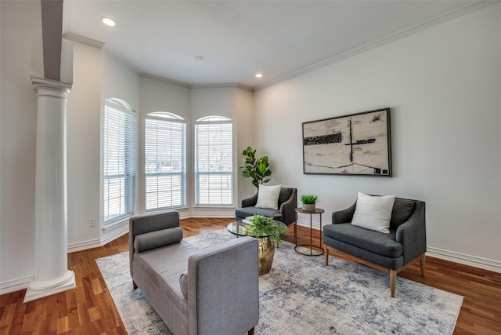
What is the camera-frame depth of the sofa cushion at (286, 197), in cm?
412.9
